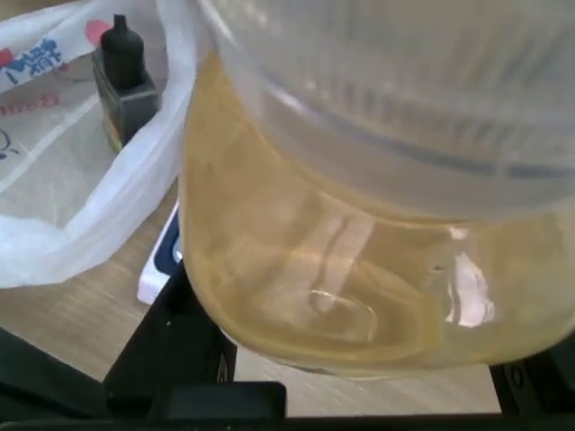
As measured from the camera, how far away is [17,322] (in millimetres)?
330

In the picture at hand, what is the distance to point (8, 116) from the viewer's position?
1.306 feet

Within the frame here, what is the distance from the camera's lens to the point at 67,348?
1.092 feet

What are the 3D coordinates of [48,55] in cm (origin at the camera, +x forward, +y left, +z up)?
(38.7, 22.7, 15.3)

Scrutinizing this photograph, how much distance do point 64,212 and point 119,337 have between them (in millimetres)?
132

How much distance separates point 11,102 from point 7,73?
3.3 cm

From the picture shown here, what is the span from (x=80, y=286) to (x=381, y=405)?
0.309 meters

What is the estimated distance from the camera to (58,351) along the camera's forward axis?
0.329m

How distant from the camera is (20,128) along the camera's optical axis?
1.314 ft

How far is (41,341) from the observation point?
0.330 m

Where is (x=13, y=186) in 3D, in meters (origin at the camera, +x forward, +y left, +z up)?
(0.382, 0.255, 0.028)

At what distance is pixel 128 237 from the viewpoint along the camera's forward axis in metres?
0.383

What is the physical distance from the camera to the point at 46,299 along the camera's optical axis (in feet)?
1.118

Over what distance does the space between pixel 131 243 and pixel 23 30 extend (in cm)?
21.8

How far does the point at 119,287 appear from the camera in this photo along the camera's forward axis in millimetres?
363

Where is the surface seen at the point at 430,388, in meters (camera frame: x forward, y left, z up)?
(0.409, -0.154, -0.186)

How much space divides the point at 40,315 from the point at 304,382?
231mm
